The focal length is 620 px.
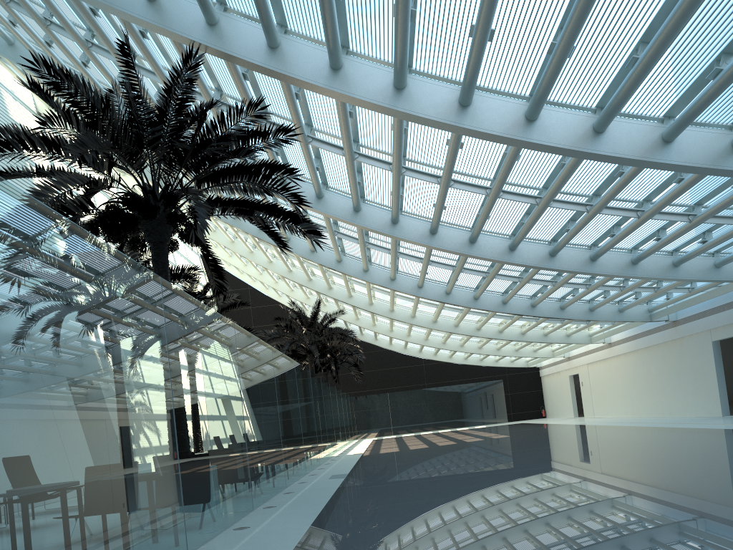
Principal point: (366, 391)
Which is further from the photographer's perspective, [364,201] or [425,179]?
[364,201]

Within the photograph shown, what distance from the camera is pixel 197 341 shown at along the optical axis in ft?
22.8

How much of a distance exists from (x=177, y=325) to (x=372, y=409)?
32.1 meters

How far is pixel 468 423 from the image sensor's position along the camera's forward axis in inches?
1498

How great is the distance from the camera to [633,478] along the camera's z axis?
7878mm

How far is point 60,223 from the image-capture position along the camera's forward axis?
412 cm

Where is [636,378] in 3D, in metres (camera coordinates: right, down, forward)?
(10.63, -0.50, 24.54)

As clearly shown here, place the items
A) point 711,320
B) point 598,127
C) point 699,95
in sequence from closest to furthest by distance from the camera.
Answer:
1. point 699,95
2. point 598,127
3. point 711,320

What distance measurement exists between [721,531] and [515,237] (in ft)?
34.3

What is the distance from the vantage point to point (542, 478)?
29.6 ft

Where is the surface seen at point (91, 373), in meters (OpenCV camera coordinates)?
(-1.90, -0.12, 4.33)

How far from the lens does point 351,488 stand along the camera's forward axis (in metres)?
10.5

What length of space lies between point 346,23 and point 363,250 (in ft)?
32.9

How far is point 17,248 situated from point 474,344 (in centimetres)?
3040

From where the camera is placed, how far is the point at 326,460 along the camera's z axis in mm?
19049

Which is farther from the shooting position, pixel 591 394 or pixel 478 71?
pixel 591 394

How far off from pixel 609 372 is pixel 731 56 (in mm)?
21414

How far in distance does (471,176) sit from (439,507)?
23.9ft

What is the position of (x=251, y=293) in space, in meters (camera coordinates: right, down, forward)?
(-7.40, -6.30, 40.19)

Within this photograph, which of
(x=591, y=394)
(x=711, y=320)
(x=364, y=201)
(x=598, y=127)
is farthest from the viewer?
(x=591, y=394)

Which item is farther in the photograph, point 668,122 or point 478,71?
point 668,122

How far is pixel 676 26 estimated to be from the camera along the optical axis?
6359 millimetres

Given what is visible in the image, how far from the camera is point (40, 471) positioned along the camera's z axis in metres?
3.56
